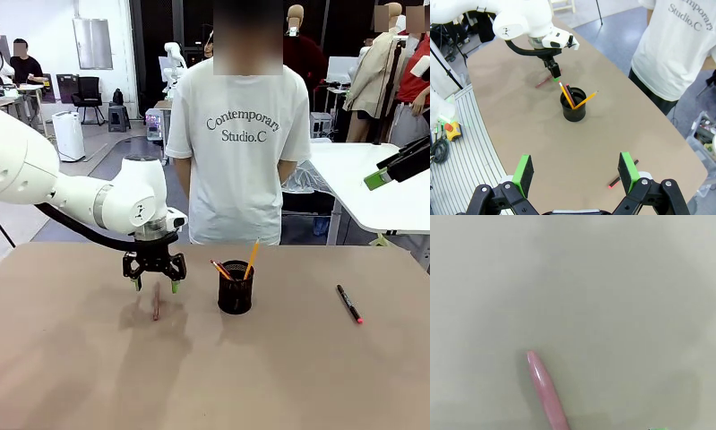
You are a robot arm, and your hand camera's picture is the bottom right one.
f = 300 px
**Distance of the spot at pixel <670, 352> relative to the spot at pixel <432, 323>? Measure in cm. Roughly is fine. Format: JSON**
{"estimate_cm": 12}

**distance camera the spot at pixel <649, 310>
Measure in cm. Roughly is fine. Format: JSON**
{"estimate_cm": 14}

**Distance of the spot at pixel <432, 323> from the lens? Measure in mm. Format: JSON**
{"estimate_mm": 140}

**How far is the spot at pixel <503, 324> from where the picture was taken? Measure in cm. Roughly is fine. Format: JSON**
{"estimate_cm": 14}

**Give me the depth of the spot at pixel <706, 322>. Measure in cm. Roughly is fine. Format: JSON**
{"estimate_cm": 15}

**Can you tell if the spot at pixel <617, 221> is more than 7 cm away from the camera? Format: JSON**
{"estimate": true}

